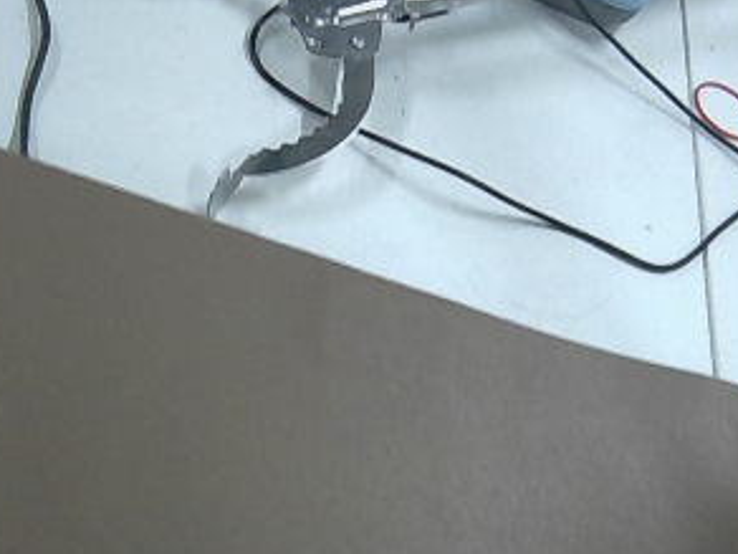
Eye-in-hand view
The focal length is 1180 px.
Which of the surface at x=72, y=411 or the surface at x=620, y=132 is the shorter distance from the camera? the surface at x=72, y=411
Estimate depth: the surface at x=218, y=173. Use cm. 49.3 centimetres
Please report the distance between the lens and the surface at x=377, y=314. Use cm. 33.5 centimetres
Of the two, the surface at x=107, y=297 and the surface at x=195, y=183, which is closest to the camera? the surface at x=107, y=297
How far does the surface at x=72, y=411 sit from the surface at x=195, y=183 (cm)? 21.4 centimetres
